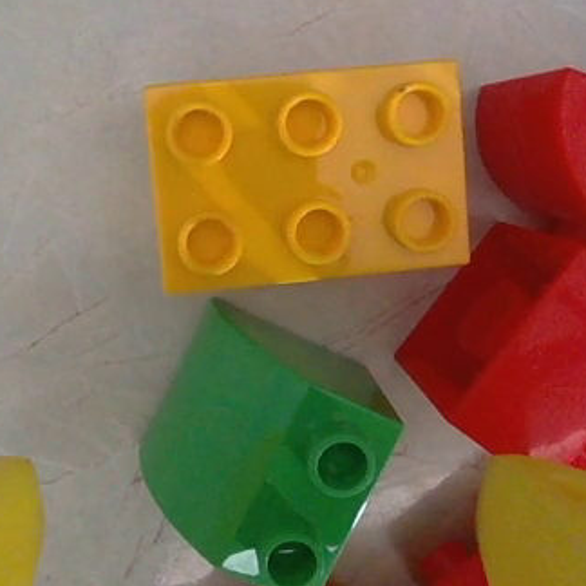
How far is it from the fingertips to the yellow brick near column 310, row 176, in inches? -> 2 inches.
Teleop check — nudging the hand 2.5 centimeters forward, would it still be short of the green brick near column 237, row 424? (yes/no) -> No.
